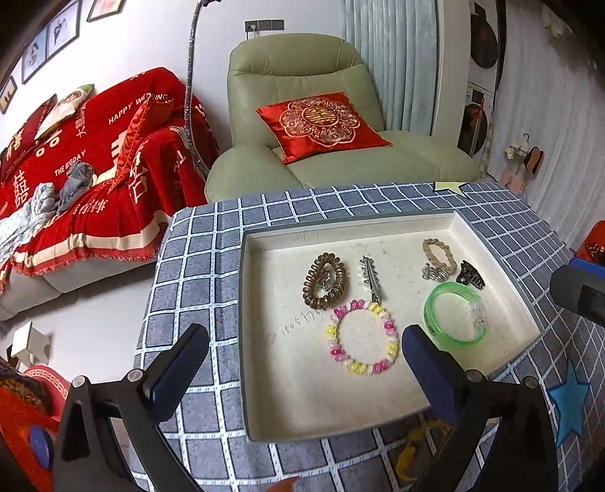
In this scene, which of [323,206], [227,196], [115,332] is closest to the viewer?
[323,206]

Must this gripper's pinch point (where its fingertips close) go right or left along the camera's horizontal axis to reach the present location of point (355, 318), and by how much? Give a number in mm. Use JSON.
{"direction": "right", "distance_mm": 46}

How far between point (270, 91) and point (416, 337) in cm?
113.2

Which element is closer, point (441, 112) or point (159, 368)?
point (159, 368)

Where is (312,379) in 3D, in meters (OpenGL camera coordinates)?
(0.006, -0.096, -0.169)

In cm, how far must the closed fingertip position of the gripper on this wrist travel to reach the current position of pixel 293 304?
9.1

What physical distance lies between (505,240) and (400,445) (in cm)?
35.1

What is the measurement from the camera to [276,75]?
2.806ft

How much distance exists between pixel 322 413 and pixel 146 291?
1.086 m

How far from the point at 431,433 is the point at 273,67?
128.3 centimetres

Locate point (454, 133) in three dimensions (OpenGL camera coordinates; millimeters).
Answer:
(869, 729, -1013)

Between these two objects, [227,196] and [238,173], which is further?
[238,173]

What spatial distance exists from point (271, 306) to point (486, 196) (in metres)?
0.490

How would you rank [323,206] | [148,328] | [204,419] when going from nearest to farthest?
[204,419] < [148,328] < [323,206]

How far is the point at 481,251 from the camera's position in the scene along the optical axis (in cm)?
23.8

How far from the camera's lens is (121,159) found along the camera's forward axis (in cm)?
64.7

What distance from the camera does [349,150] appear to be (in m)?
0.745

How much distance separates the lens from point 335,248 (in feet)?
0.895

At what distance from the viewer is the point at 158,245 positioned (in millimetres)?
699

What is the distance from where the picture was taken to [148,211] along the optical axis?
0.628 m

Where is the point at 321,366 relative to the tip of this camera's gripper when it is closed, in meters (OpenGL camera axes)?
(0.014, -0.053, -0.046)

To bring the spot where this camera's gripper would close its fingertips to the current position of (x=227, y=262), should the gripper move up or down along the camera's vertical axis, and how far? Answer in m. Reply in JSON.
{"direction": "up", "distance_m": 0.031}

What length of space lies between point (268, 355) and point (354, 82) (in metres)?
1.275

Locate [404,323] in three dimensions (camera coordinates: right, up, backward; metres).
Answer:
(0.093, -0.061, -0.199)

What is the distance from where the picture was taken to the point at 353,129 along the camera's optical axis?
773mm

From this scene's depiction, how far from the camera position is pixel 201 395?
160mm

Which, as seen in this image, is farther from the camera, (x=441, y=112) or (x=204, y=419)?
(x=441, y=112)
